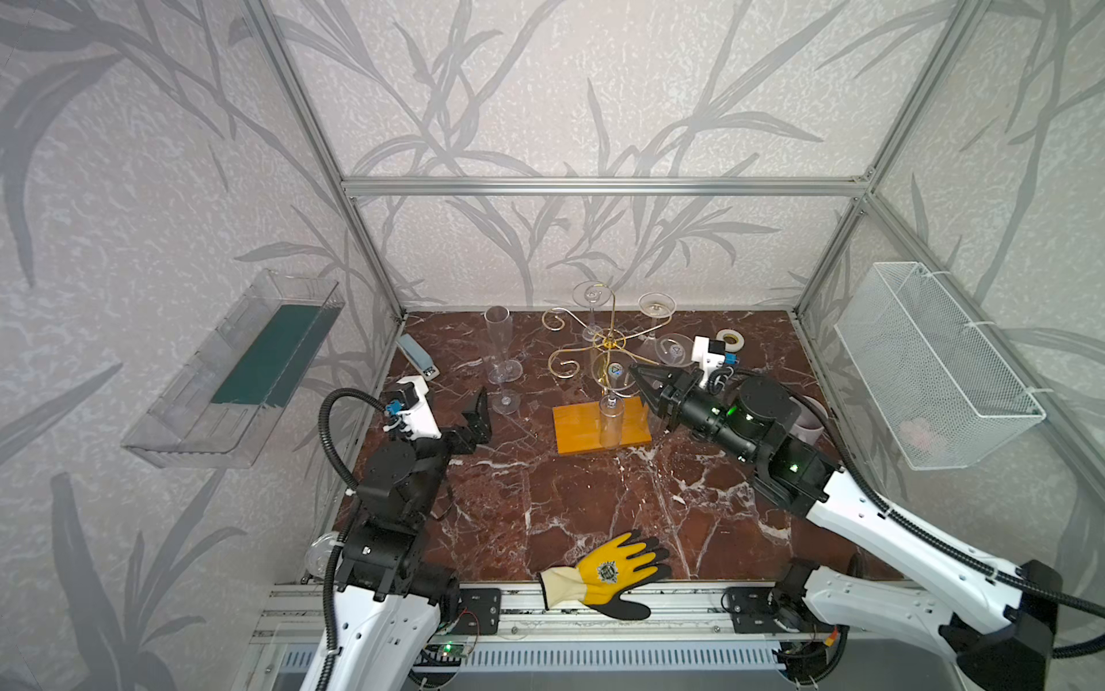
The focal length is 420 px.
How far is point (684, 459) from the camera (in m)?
0.942
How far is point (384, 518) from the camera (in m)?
0.520
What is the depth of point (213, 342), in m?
0.658
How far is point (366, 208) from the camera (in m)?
1.022
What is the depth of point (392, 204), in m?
1.017
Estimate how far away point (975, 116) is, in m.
0.737
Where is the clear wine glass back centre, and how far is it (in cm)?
(592, 295), 78.8 cm
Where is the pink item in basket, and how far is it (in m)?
(911, 431), 0.753 m
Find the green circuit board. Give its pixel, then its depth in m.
(456, 650), 0.714 m
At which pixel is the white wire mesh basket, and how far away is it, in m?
(948, 395), 0.637 m
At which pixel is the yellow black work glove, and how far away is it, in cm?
(632, 560), 79.0 cm
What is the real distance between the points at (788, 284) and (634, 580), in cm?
91.0
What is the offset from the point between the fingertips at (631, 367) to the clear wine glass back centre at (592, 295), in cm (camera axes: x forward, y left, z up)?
14.5, 5.5, 12.7
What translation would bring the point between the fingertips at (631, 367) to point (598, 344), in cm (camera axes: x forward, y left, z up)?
9.4, 4.6, 3.5
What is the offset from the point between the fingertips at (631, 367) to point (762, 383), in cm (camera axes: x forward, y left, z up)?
-13.8, -14.1, -1.2
